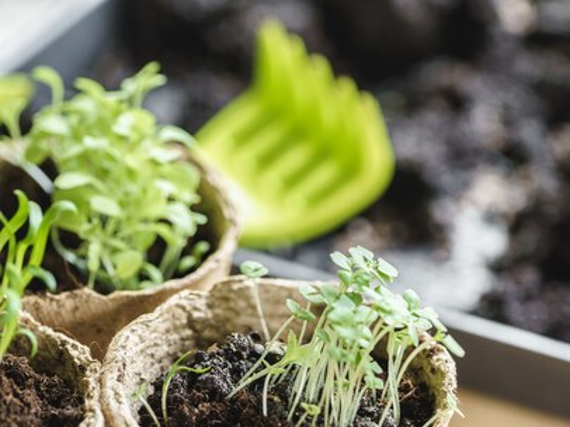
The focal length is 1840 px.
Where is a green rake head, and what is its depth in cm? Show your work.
Location: (298, 143)
Endpoints: (281, 25), (312, 236)
Apparent size = sqrt((312 - 281)^2 + (236 - 25)^2) = 213 px
Physical size: about 6.8 cm
Depth = focal length * physical size / apparent size = 1840 * 6.8 / 213 = 58.7 cm
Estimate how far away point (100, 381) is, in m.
0.392
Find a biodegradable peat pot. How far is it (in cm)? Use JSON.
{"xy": [104, 326], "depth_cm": 43.0}
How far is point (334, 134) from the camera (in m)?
0.594
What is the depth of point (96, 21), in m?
0.634
